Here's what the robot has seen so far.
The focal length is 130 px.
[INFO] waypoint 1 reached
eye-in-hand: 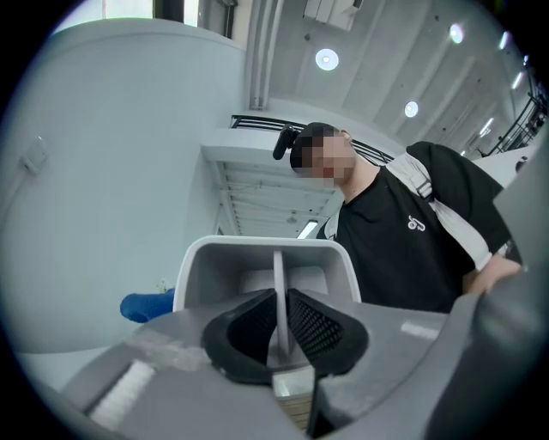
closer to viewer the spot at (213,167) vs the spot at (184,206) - The spot at (184,206)
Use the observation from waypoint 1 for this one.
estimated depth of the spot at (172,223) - 35.0 in
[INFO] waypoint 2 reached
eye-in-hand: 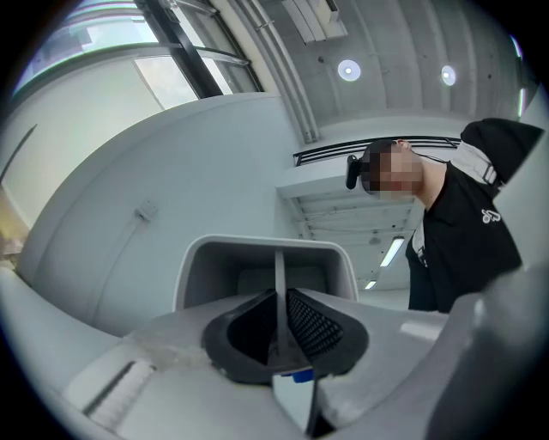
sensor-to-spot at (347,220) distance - 79.4 in
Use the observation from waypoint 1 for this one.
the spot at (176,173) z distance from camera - 33.2 in
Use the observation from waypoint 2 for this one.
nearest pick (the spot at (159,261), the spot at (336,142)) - The spot at (159,261)
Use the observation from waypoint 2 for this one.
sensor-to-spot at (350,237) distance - 91.2 in
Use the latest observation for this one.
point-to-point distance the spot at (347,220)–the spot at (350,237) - 19.6 in
